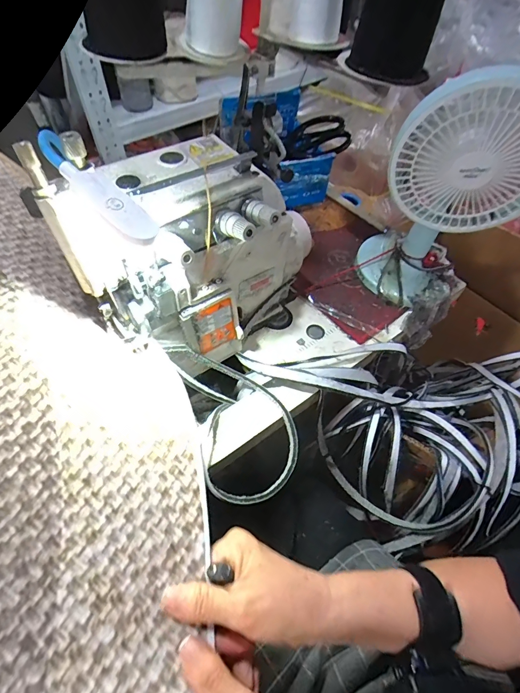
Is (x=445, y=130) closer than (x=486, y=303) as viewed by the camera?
Yes

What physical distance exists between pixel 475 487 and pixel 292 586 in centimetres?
35.7

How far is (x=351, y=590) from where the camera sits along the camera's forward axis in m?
0.279

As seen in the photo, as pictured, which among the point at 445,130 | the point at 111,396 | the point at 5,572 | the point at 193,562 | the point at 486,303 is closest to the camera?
the point at 5,572

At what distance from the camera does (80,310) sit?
371 millimetres

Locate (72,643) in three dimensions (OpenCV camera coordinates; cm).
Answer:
(-11.9, 18.9, 23.3)

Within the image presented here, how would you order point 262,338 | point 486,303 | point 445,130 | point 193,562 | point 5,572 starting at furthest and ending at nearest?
point 486,303, point 262,338, point 445,130, point 193,562, point 5,572

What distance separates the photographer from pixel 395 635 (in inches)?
10.83

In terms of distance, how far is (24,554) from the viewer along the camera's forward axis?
0.798 feet

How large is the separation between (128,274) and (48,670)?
0.287 meters

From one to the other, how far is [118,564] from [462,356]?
1206 mm

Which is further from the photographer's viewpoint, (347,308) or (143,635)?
(347,308)

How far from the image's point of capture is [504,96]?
14.80 inches

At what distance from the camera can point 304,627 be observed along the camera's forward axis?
25.3 centimetres

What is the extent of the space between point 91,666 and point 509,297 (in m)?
1.164

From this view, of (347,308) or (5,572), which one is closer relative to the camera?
(5,572)

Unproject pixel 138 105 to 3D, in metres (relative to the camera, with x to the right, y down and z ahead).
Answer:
(-0.386, -0.765, 1.167)

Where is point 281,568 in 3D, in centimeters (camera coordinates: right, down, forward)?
(1.6, 16.4, 27.2)

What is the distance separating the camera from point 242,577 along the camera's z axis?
26.3cm

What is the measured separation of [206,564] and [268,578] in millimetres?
48

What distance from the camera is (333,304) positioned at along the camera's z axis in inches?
21.68

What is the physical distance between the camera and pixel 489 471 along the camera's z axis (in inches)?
19.70

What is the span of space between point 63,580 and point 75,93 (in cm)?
126.1
